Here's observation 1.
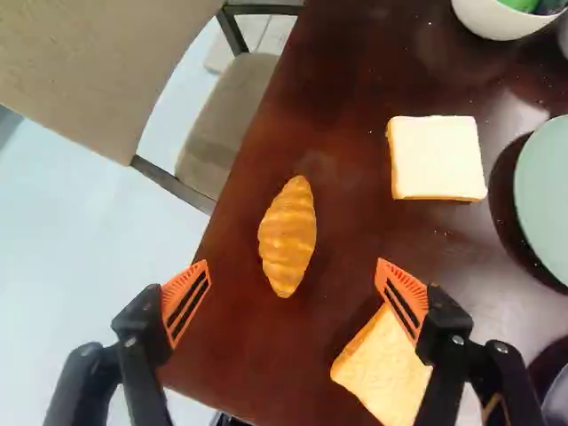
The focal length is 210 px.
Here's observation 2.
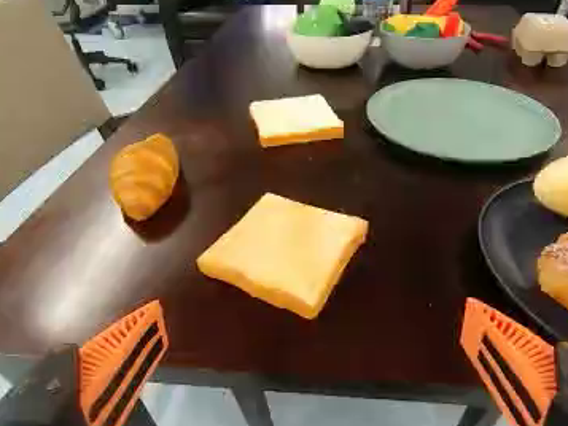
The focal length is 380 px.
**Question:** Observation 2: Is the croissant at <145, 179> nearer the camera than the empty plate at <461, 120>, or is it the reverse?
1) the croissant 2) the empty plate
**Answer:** 1) the croissant

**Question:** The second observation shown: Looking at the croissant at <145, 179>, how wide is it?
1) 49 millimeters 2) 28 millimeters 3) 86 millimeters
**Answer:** 3) 86 millimeters

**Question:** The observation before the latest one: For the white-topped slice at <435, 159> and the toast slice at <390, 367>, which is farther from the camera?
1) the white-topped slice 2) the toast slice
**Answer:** 1) the white-topped slice

